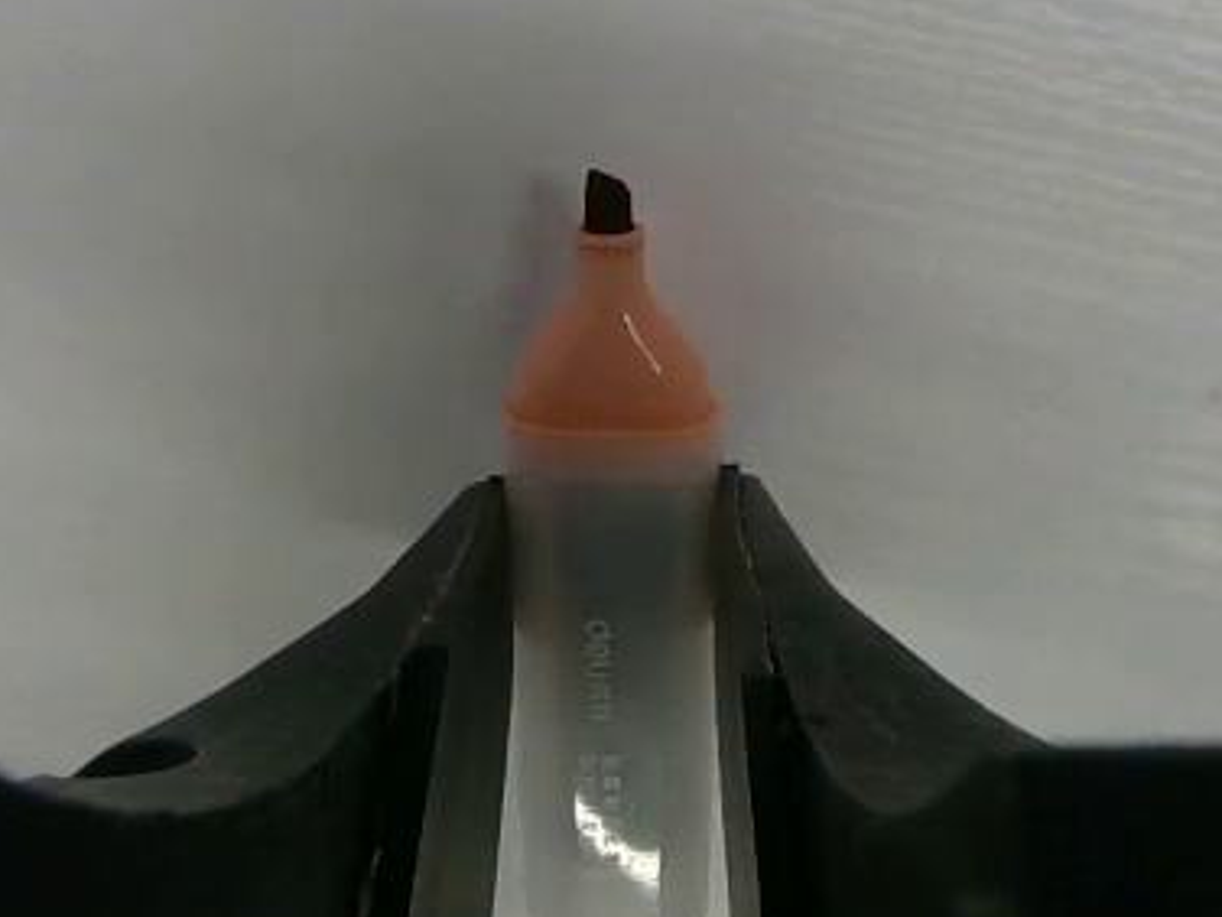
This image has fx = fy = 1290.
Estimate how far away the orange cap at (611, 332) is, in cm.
14.0
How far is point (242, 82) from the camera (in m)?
0.147
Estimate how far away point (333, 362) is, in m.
0.158
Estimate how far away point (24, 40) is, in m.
0.148
